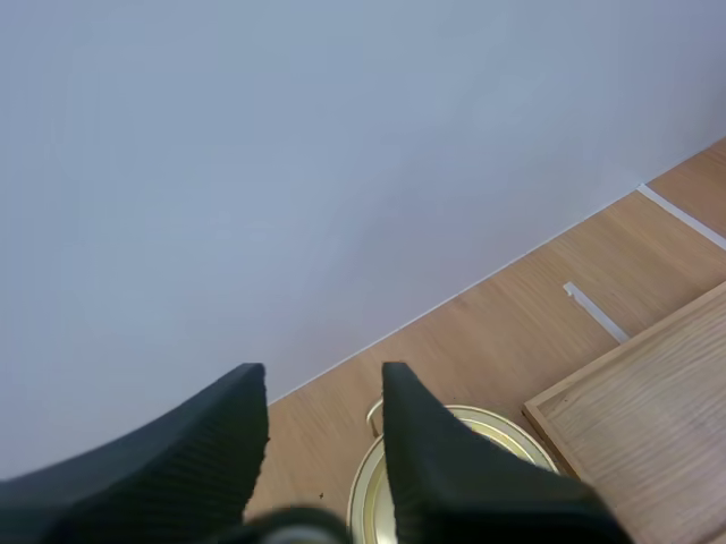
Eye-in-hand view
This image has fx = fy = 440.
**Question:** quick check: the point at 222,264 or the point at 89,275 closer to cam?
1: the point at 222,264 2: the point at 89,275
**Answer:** 2: the point at 89,275

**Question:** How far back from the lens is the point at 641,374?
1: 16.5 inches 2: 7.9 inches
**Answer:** 1: 16.5 inches

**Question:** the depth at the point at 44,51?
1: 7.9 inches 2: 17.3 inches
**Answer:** 1: 7.9 inches

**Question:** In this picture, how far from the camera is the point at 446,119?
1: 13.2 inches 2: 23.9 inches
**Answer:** 1: 13.2 inches

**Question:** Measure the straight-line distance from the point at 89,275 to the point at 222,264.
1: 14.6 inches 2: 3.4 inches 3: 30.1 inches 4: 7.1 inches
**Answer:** 2: 3.4 inches

